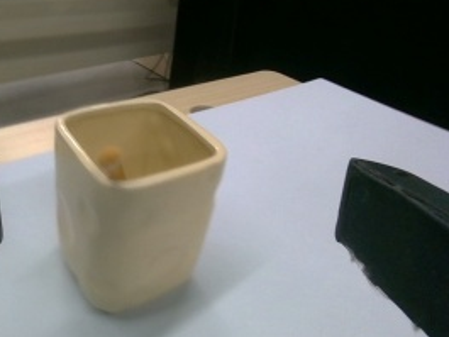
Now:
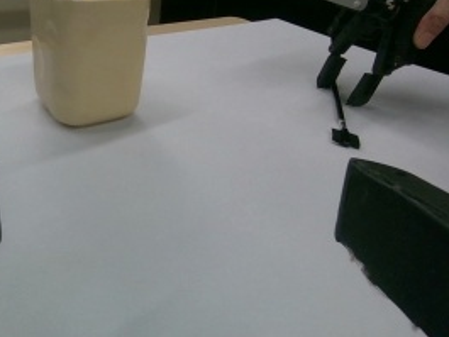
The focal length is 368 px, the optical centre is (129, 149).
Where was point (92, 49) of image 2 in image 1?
[146, 234]
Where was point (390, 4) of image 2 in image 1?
out of view
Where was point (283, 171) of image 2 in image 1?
out of view
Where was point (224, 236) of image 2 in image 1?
out of view
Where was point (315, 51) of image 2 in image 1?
[386, 133]
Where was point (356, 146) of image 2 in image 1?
out of view
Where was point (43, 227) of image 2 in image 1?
out of view
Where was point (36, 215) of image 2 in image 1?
out of view
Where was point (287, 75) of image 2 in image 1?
hidden
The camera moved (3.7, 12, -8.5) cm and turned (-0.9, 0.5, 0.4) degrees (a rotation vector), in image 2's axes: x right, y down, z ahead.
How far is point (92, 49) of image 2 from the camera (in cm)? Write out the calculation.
Same point in image 1: (146, 234)
Lens distortion: small
Without the rotation = (146, 234) rotated by (0.9, -0.5, -0.4) degrees = (143, 228)
Shift in y = 228 - 49 = 179 px
Pixels from centre = 228 - 149 = 79 px
Depth = (focal length * move down - pixels from centre * move ahead) / shift = (368 * 12 - 79 * (-8.5)) / 179 = (4416 - (-671.5)) / 179 = 5087.5 / 179 = 28.4 cm
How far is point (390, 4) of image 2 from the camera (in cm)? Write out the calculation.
Same point in image 1: out of view, so can't triangulate
Depth by eye: about 35.4 cm
